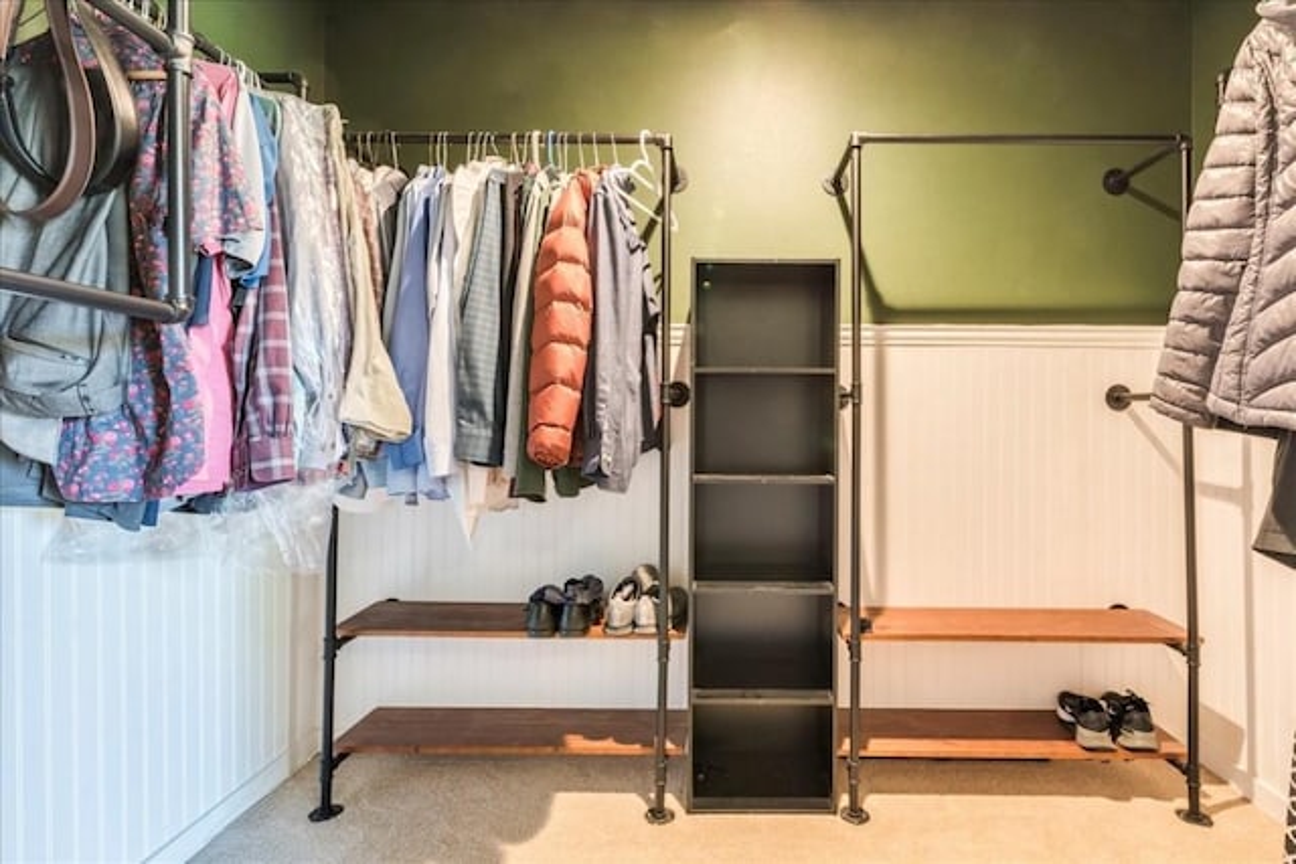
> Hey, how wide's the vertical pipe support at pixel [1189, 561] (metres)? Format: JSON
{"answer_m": 0.04}
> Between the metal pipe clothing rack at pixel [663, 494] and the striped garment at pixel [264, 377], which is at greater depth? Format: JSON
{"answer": "metal pipe clothing rack"}
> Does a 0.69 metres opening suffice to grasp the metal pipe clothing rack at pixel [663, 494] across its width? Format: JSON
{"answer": false}
